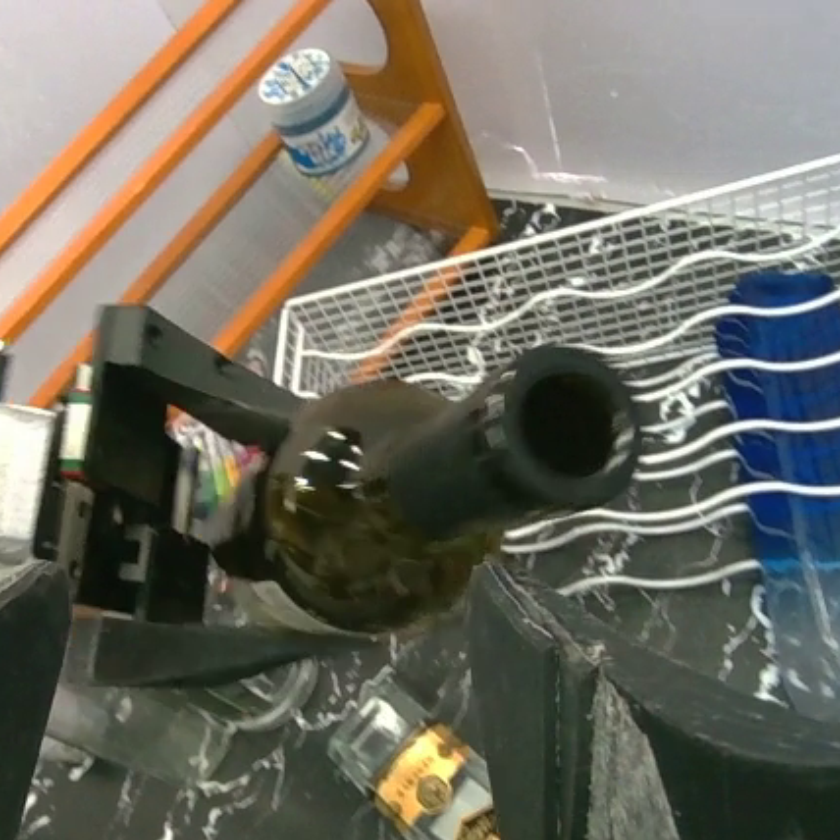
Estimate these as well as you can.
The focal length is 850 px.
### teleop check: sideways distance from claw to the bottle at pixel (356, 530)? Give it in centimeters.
Looks like 2.0 cm right.

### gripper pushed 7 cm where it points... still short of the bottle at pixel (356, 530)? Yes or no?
No

